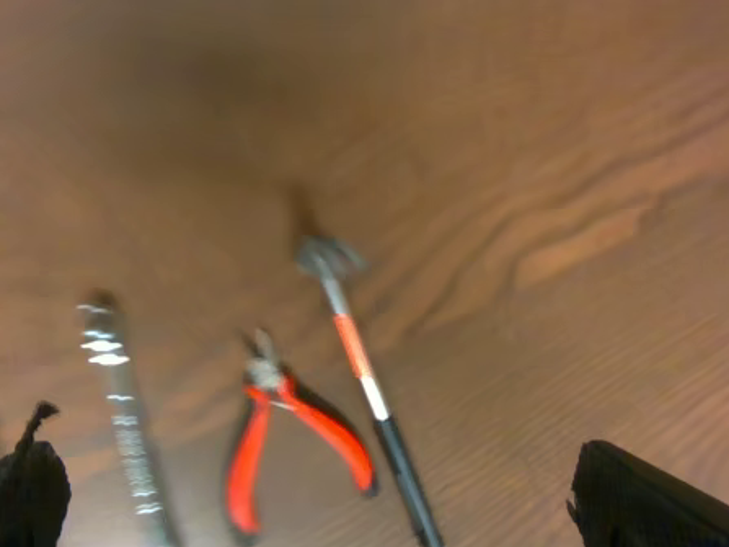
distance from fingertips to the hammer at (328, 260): 21.7 cm.
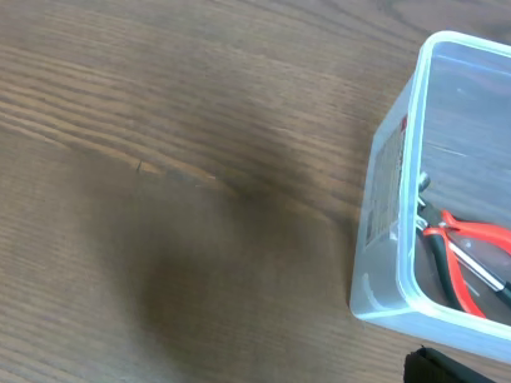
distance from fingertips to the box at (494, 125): 34.4 cm.
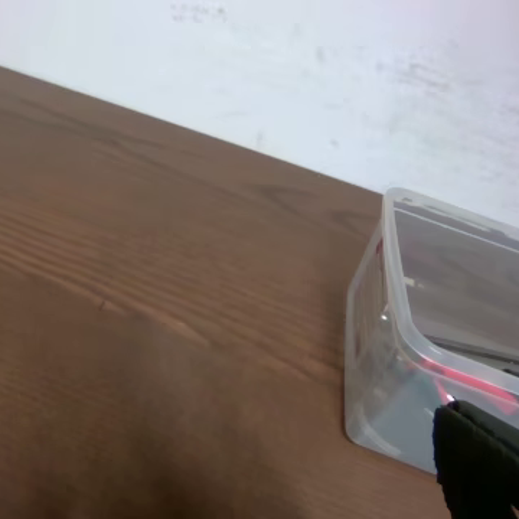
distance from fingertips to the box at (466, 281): 36.0 cm.
